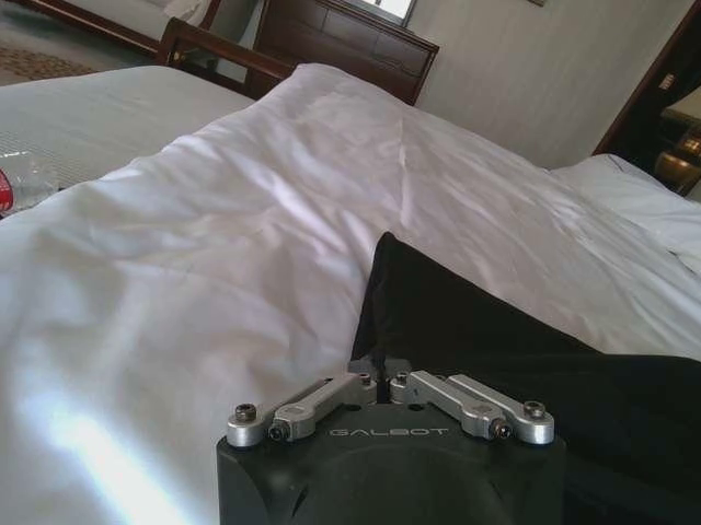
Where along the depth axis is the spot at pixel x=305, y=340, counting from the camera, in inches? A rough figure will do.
11 in.
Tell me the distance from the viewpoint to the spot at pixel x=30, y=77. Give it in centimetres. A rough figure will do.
206 cm.
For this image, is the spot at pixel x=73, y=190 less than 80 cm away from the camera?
Yes.
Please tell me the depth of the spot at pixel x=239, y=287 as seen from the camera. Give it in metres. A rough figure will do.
0.30 m.
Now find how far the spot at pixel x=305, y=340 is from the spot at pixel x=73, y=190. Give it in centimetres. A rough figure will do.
22 cm.
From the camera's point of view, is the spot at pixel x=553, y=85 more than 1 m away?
Yes.
